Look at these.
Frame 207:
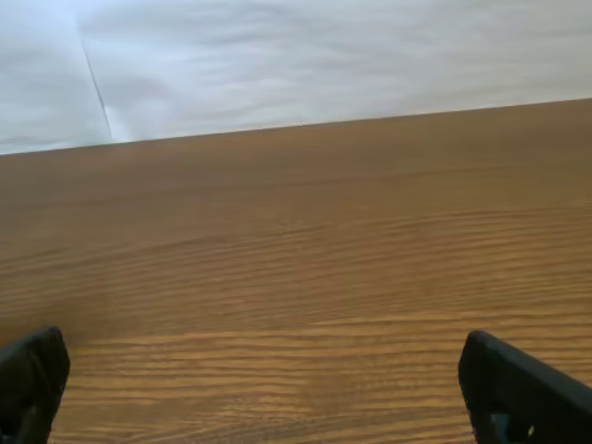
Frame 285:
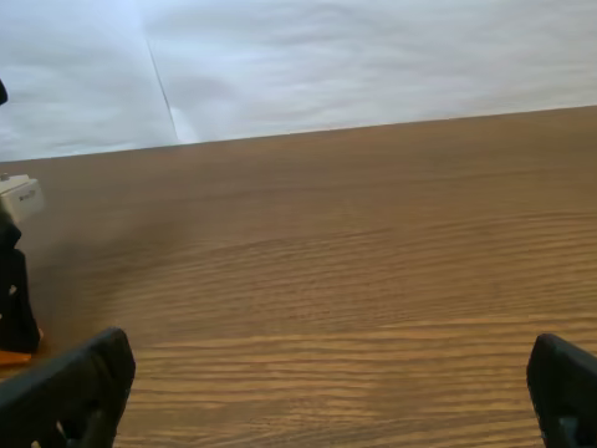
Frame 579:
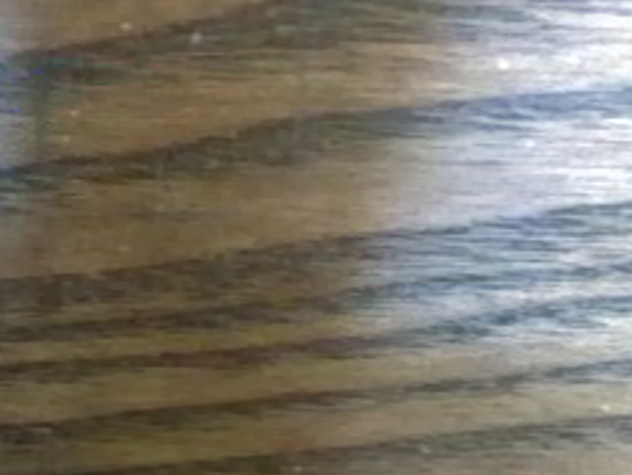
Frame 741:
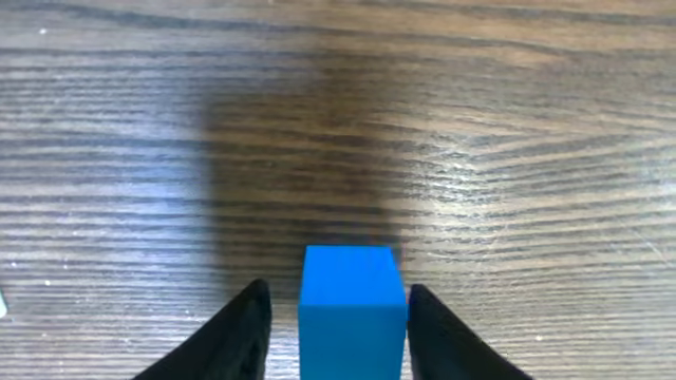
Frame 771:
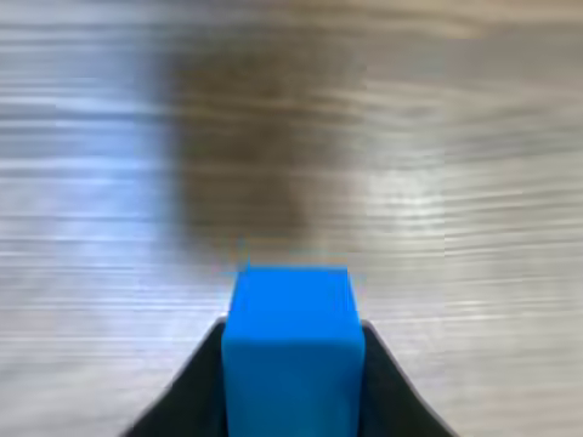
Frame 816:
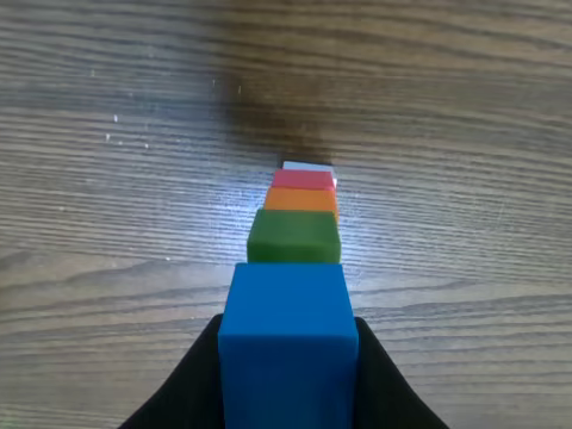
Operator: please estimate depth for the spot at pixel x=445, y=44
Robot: 7.3 inches
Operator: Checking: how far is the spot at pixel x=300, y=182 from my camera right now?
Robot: 6.0 inches
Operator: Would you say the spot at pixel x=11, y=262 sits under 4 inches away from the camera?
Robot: no
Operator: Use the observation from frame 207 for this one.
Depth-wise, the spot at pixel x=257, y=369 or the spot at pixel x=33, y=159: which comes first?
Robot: the spot at pixel x=257, y=369
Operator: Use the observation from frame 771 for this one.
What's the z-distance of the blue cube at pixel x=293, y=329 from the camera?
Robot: 3.0 inches
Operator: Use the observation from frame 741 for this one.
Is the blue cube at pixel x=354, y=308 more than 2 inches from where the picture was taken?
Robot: yes
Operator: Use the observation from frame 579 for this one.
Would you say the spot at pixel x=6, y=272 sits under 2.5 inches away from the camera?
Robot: no
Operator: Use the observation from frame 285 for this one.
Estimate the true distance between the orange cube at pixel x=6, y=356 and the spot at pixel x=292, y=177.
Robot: 13.1 inches
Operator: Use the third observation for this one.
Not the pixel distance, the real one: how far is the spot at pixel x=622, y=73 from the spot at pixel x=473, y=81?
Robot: 0.6 inches
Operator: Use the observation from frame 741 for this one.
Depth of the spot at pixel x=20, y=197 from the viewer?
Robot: 3.8 inches
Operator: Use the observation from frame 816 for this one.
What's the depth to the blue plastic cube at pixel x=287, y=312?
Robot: 3.2 inches
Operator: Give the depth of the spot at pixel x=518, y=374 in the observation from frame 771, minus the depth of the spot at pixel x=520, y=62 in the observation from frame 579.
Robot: 1.9 inches
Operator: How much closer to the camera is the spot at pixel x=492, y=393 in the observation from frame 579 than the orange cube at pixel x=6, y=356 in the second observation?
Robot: 8.4 inches
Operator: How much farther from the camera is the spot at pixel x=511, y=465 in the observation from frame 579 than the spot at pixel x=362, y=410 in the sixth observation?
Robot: 1.4 inches
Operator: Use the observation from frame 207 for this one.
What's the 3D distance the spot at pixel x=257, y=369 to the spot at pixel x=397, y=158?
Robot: 13.7 inches
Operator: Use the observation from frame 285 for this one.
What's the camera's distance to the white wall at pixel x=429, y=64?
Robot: 22.1 inches
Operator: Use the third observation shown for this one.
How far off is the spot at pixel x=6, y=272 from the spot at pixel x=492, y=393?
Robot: 2.1 inches
